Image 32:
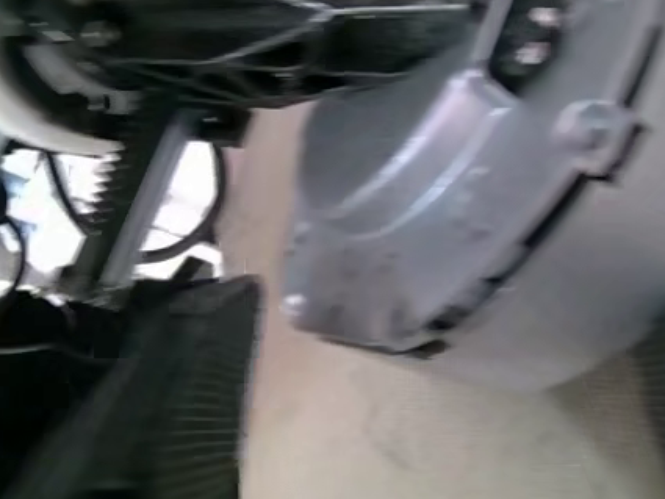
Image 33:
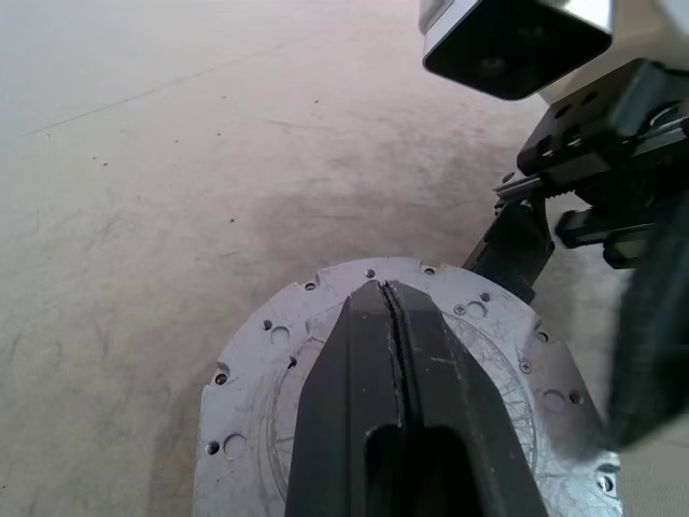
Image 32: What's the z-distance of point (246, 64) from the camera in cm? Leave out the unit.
9.7
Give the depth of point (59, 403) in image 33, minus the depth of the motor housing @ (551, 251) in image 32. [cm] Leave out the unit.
4.7
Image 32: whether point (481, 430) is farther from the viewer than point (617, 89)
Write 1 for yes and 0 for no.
1
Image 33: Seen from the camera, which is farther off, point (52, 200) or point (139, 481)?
point (52, 200)
